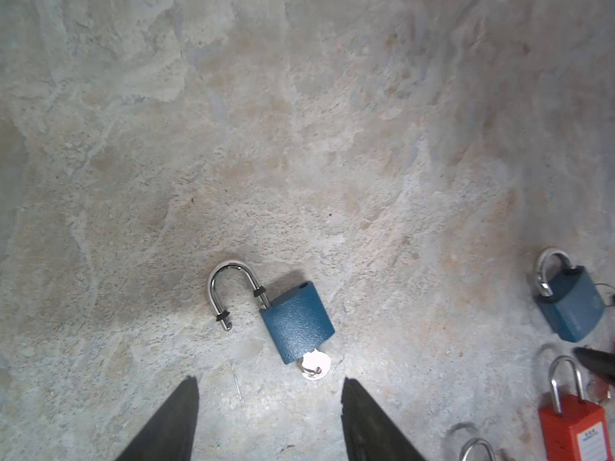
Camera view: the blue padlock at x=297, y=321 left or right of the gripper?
The answer is right.
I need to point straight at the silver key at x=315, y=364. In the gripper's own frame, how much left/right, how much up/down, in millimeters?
In the tool frame, pointing the fingers straight at the silver key at x=315, y=364 calls for a shift of 31 millimeters right and 54 millimeters down.
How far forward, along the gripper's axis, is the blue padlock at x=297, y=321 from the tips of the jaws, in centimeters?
It's 6.0 centimeters.
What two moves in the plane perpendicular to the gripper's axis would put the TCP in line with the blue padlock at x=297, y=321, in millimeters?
Move the gripper 19 millimeters right and 24 millimeters down.
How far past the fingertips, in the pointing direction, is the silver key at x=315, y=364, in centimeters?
Something like 5.6 centimeters.
